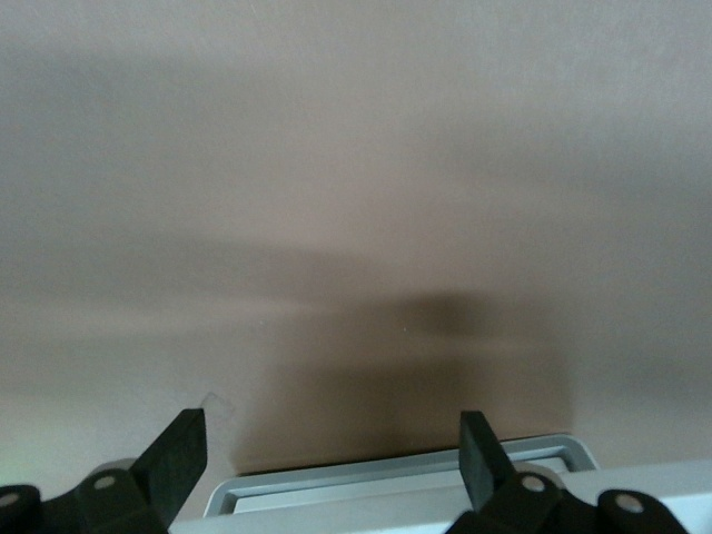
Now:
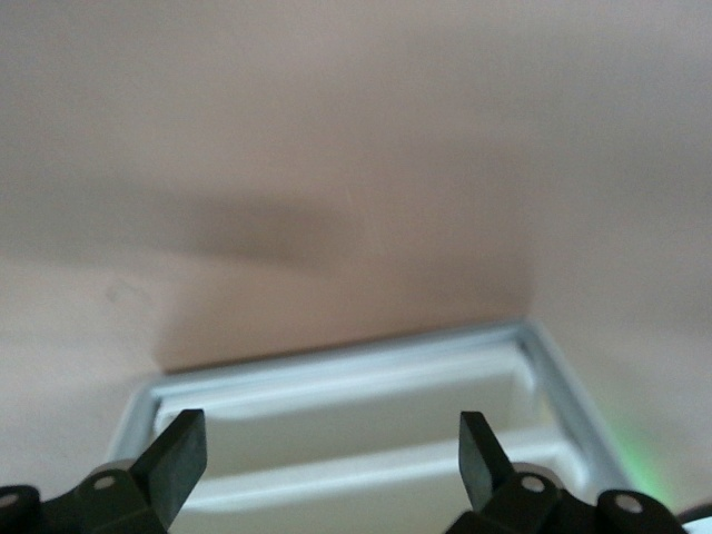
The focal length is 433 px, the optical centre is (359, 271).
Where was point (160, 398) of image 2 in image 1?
[235, 497]
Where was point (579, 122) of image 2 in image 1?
[602, 270]
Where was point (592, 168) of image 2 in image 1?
[619, 306]
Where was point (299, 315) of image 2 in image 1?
[359, 426]
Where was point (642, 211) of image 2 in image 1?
[673, 341]
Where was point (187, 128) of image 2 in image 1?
[277, 279]
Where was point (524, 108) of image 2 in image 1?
[552, 261]
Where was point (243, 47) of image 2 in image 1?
[324, 224]
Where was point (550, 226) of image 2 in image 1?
[585, 353]
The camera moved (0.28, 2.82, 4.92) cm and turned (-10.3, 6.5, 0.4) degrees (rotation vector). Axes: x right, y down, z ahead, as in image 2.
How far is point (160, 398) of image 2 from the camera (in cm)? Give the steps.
Match in image 1: (235, 497)
Lens distortion: small
Corrected for the turn = (235, 497) rotated by (10.3, -6.5, -0.4) degrees = (192, 413)
Disparity in x = 192 − 160 = 32 px
Pixels from centre = 192 − 359 = -167 px
Depth = (focal length × move right − pixels from centre × move ahead) / disparity = (433 × 0.28 − (-167) × 4.92) / 32 = (121.24 − (-821.64)) / 32 = 942.88 / 32 = 29.5 cm
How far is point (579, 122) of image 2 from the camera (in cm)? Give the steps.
Match in image 1: (602, 270)
Lens distortion: small
Corrected for the turn = (602, 270) rotated by (10.3, -6.5, -0.4) degrees = (544, 192)
Disparity in y = 192 − 122 = 70 px
Pixels from centre = 192 − 271 = -79 px
Depth = (focal length × move down − pixels from centre × move ahead) / disparity = (433 × 2.82 − (-79) × 4.92) / 70 = (1221.06 − (-388.68)) / 70 = 1609.74 / 70 = 23.0 cm
